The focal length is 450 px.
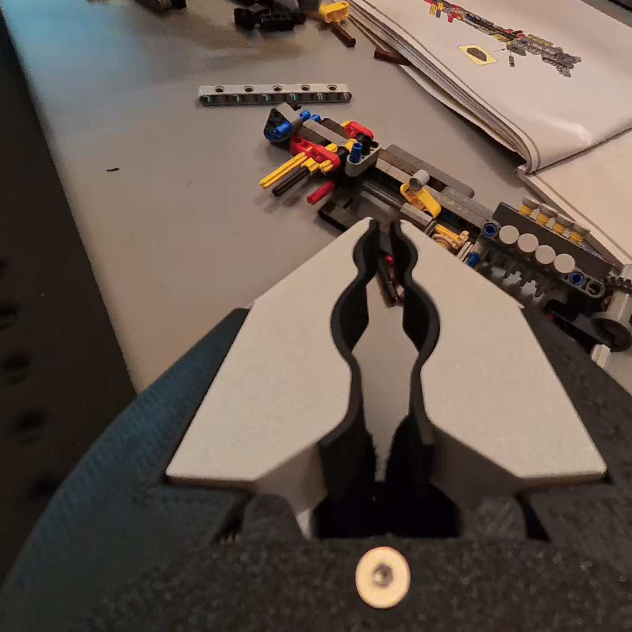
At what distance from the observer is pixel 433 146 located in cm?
24.5

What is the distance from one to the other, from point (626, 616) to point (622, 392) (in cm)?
3.7

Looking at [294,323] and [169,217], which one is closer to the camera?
[294,323]

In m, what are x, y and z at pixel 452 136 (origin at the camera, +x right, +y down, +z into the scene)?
(0.084, -0.110, 0.249)

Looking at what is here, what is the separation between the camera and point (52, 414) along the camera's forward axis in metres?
0.158

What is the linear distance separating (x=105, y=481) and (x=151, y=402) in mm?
14

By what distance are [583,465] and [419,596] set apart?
0.031 meters

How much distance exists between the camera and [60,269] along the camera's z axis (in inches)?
7.42

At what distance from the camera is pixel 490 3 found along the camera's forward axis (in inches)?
12.50

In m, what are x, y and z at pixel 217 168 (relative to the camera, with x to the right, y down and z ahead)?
(-0.048, -0.078, 0.234)

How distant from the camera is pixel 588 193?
8.79 inches

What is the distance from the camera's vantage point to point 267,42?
28.8 cm

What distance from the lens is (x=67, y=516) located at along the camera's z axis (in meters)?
0.069

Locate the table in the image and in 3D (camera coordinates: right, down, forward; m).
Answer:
(158, 199), at (-0.072, -0.058, 0.225)

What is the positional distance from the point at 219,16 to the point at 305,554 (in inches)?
13.60

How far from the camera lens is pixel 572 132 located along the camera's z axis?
9.16 inches
